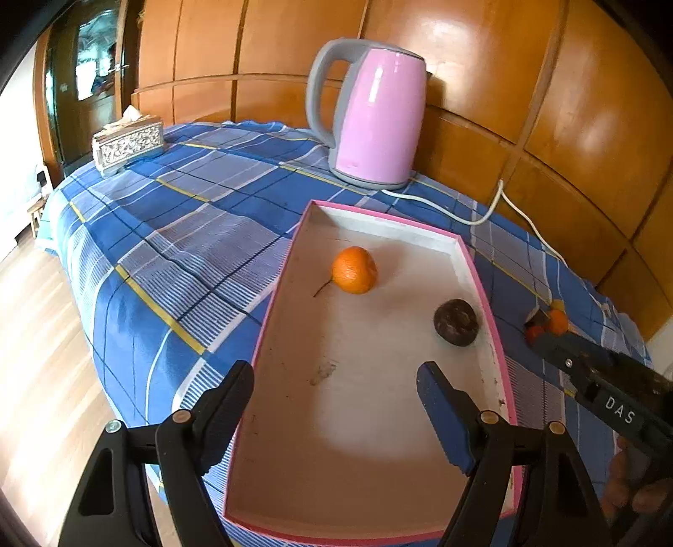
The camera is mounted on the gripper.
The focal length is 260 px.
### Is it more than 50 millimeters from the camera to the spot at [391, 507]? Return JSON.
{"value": true}

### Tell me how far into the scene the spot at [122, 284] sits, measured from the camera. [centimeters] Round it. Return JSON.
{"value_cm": 20}

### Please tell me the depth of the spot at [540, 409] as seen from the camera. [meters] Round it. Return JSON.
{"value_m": 0.18}

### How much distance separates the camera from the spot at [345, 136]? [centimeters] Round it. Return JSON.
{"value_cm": 34}

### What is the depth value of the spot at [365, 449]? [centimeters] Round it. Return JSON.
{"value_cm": 15}

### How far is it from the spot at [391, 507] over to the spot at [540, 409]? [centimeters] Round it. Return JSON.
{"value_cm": 19}

